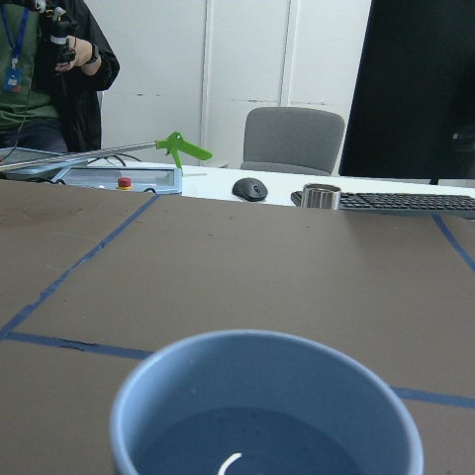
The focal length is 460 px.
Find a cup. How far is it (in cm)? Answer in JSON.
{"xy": [230, 401], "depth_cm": 15.5}
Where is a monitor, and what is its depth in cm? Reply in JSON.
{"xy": [440, 78], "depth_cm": 66.9}
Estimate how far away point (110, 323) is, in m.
0.354
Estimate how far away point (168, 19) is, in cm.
239.0
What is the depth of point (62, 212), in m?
0.602
